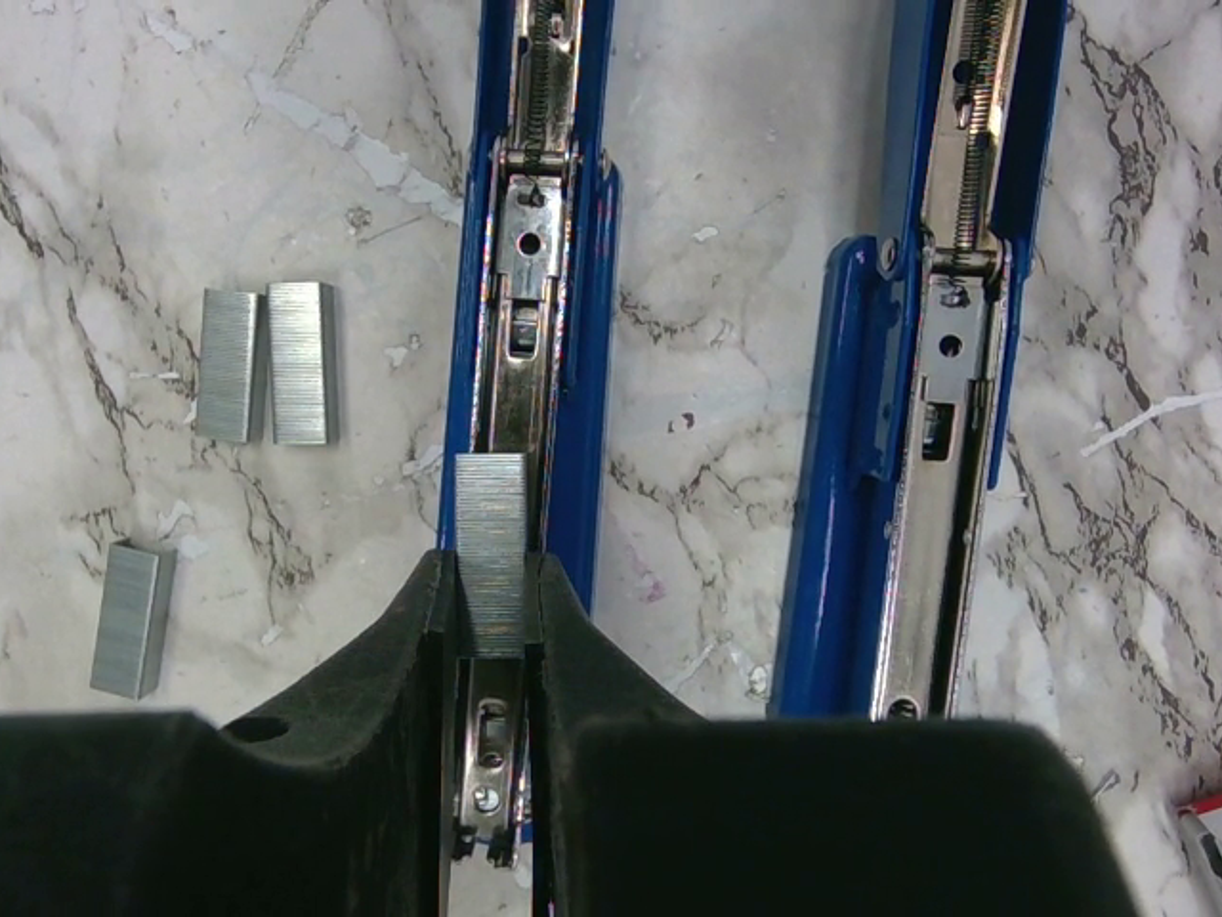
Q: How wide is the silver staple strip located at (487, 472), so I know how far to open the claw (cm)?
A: A gripper closing on the silver staple strip located at (487, 472) needs an opening of about 1.1 centimeters.
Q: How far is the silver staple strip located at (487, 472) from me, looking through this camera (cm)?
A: The distance between the lens and the silver staple strip located at (487, 472) is 14.7 centimeters.
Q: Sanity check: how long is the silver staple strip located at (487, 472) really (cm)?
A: Judging from the image, the silver staple strip located at (487, 472) is about 3.5 centimeters long.
